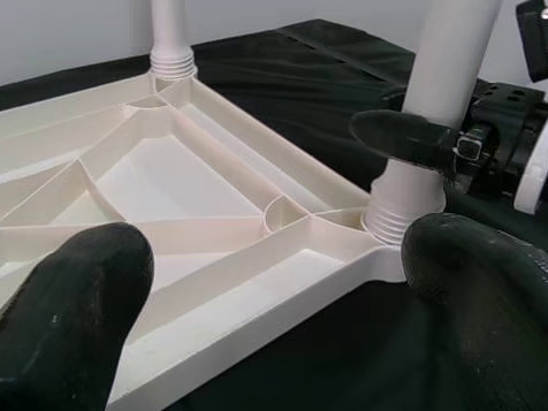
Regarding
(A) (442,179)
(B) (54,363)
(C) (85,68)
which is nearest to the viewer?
(B) (54,363)

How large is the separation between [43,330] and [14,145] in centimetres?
31.3

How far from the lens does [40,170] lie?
32.3 cm

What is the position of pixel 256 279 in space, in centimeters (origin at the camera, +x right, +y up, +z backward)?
(-1.0, -4.0, -25.8)

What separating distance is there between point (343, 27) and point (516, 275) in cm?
63.6

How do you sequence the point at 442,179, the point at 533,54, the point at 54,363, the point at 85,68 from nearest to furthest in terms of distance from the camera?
the point at 54,363 < the point at 533,54 < the point at 442,179 < the point at 85,68

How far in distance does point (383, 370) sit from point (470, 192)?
99 mm

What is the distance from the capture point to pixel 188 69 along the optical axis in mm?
417

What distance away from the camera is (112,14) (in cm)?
52.5

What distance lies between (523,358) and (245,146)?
0.30 metres

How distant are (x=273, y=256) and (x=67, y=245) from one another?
0.18m

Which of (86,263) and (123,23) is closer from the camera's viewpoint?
(86,263)

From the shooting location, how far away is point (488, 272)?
7.8cm

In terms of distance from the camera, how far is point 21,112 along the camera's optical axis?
1.177 feet

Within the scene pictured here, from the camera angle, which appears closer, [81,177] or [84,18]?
[81,177]

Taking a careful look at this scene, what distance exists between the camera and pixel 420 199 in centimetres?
26.8

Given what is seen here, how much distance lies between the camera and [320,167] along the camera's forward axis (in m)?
0.32

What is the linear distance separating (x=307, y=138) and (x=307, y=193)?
9.8 centimetres

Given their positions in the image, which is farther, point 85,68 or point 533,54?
point 85,68

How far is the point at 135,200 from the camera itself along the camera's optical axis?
12.11 inches

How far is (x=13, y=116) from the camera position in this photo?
0.35 meters

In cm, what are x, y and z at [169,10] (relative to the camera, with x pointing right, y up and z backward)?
(-8.9, 16.6, -39.3)

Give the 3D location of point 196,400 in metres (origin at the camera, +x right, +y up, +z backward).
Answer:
(-0.036, -0.089, -0.212)
